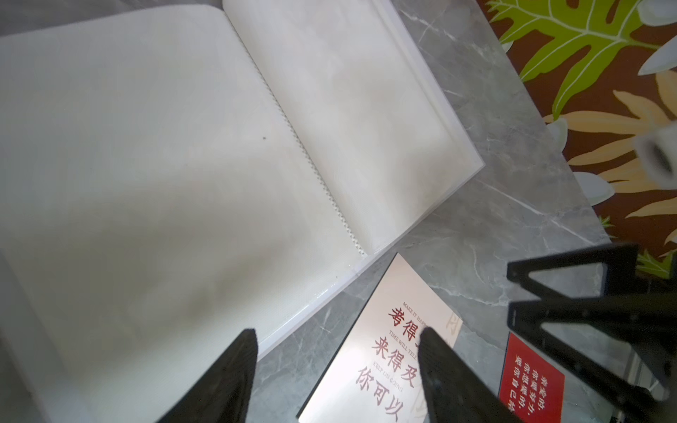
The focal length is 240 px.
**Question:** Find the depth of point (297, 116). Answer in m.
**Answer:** Looks like 0.209 meters.

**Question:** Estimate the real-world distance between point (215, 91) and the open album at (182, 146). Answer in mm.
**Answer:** ~51 millimeters

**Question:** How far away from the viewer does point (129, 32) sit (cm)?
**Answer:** I'd say 17.3 centimeters.

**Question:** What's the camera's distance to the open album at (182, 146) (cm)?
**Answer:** Its depth is about 16.4 centimeters.

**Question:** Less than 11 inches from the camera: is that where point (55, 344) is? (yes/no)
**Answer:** yes

